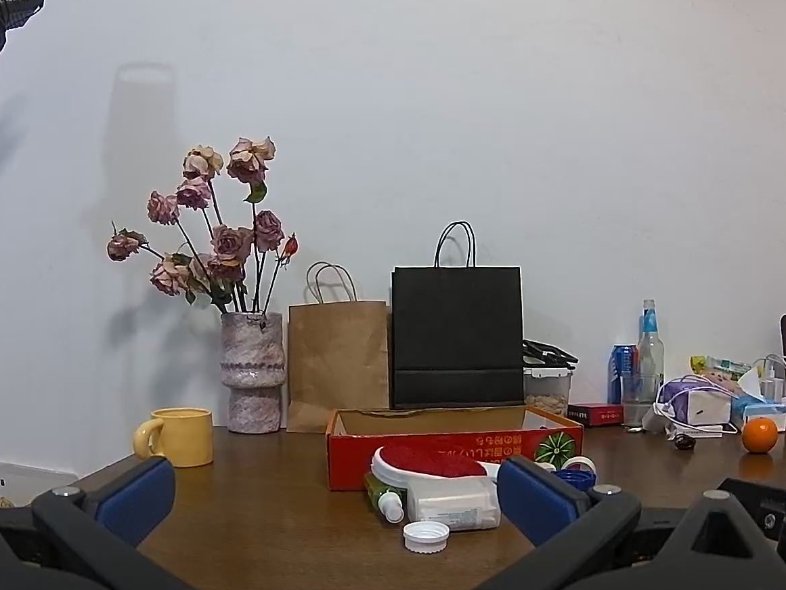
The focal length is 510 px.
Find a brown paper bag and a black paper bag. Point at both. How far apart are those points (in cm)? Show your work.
Brown paper bag: at (338, 343), depth ≈ 101.0 cm
Black paper bag: at (458, 352), depth ≈ 94.0 cm
Offset across the image ≈ 22.9 cm
Depth offset = 101.0 - 94.0 = 7.0 cm
Total distance = √(offset across the image² + depth offset²) = √(22.9² + 7.0²) = 23.9 cm
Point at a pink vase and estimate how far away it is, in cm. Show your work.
Location: (251, 340)
Opposite edges: (221, 372), (285, 372)
Apparent size = 285 - 221 = 64 px
Real size ≈ 12.7 cm
Distance = focal length × real size / apparent size = 510 × 12.7 / 64 = 101.2 cm
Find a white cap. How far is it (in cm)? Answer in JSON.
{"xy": [428, 536], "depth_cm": 40.6}
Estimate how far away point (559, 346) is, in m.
1.030
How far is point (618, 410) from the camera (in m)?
0.920
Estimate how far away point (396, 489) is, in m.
0.496
